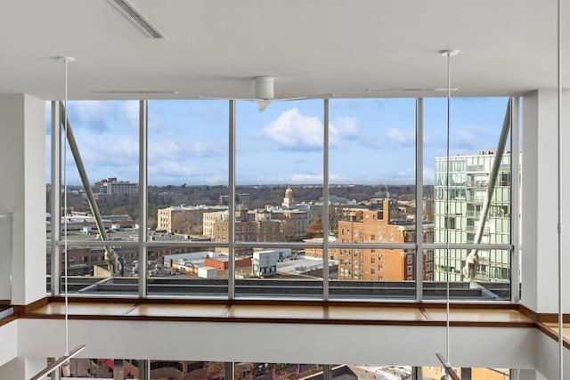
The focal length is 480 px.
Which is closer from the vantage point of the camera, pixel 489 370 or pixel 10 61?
pixel 10 61

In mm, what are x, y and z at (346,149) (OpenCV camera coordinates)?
(689, -456, 5316)

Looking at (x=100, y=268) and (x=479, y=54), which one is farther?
(x=100, y=268)

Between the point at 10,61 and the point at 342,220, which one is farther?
the point at 342,220

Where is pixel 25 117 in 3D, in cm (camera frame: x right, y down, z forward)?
(-267, -74, 492)

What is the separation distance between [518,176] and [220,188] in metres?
3.24

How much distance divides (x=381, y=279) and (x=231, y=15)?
362 centimetres

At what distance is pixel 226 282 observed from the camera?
17.8 feet

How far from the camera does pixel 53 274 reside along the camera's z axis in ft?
17.9

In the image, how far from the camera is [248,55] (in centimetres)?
338

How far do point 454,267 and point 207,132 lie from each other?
315 cm

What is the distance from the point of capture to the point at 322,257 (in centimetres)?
535

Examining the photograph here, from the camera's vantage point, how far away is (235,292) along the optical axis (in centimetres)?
541

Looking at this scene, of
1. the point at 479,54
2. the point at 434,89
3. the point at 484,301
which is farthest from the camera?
the point at 484,301

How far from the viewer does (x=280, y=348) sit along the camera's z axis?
4.66 m

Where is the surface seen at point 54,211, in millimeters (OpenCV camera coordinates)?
(-2638, 245, 5469)

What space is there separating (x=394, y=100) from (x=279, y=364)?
3151mm

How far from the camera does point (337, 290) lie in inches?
211

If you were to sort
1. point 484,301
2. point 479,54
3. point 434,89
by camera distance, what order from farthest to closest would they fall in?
point 484,301
point 434,89
point 479,54

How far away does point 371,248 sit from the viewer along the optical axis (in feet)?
17.5

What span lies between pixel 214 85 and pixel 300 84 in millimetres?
779

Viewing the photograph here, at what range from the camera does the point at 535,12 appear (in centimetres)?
256

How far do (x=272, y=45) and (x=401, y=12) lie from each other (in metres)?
0.94
